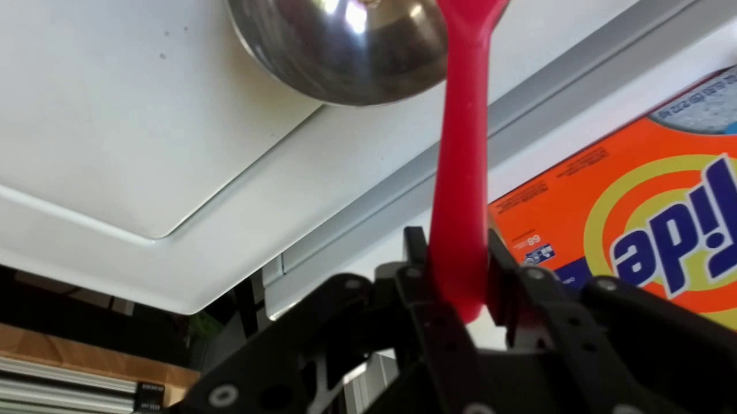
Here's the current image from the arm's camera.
In this picture, how far from the camera is the pink spoon at column 464, row 144?
14.4 cm.
For this image, determine the depth of the spot at column 184, row 100.
25.9 cm.
distance camera the spot at column 706, row 186
30.1 cm.
Between the spot at column 585, row 46 and the spot at column 215, row 390, which is at greater depth?
The spot at column 585, row 46.
Which one's further back, the spot at column 145, row 19 or the spot at column 583, row 179?
The spot at column 583, row 179.
